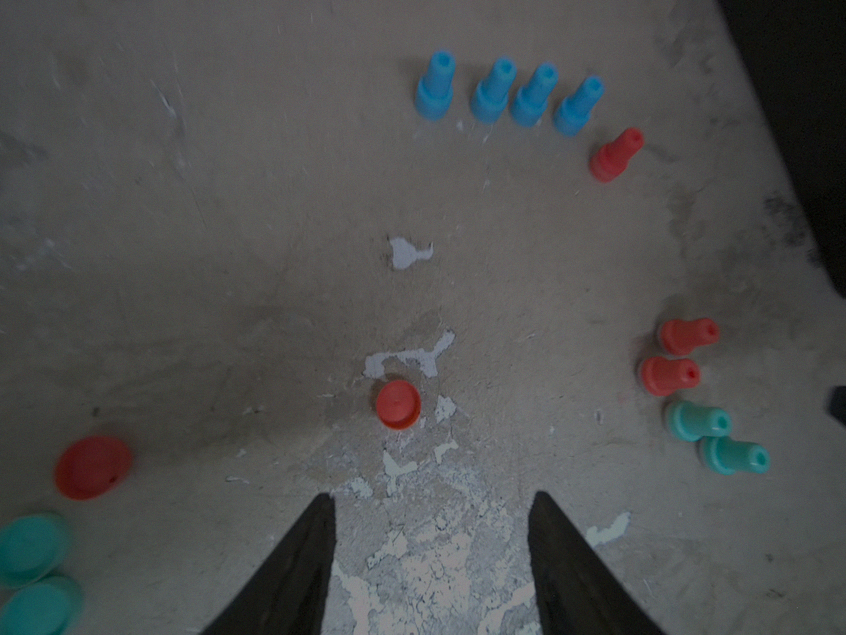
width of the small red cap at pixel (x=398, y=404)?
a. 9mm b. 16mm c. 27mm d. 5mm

c. 27mm

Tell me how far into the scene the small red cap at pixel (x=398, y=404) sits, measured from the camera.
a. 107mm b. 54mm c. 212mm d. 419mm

c. 212mm

